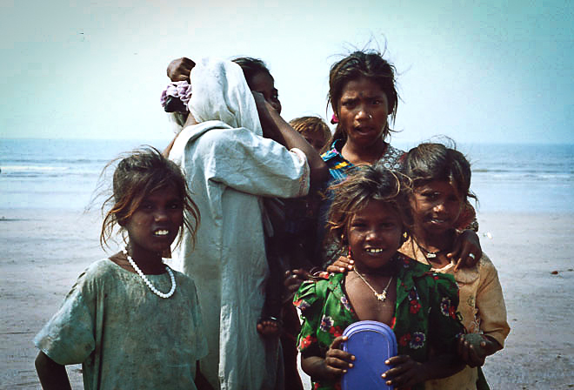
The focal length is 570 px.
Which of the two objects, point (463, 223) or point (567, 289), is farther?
point (567, 289)

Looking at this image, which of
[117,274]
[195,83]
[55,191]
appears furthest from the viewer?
[55,191]

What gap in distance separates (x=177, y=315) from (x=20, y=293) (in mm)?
4826

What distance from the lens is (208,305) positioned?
2652 millimetres

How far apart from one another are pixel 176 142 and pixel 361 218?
934mm

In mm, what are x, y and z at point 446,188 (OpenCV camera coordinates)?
(763, -31, 2748)

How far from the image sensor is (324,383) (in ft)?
7.59

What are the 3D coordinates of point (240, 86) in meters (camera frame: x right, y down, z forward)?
(-0.22, -0.51, 2.70)

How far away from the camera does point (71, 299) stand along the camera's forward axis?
2.12m

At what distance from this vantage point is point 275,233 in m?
2.82

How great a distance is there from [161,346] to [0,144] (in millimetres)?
59608

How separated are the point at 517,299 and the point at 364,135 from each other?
4549 mm

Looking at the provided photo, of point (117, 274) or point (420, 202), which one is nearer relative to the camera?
point (117, 274)

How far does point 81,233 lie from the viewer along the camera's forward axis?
11.1m

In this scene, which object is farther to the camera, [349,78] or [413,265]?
[349,78]

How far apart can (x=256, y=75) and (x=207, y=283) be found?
1092 millimetres

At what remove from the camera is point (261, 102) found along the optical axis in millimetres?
2877

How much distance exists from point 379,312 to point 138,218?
1052 millimetres

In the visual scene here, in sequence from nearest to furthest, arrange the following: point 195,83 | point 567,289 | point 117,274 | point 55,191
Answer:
1. point 117,274
2. point 195,83
3. point 567,289
4. point 55,191

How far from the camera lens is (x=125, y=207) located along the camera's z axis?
234cm

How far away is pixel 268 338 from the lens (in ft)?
8.90

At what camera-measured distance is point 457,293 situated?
2414 millimetres

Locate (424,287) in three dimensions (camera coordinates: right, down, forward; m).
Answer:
(0.57, 0.39, 2.39)
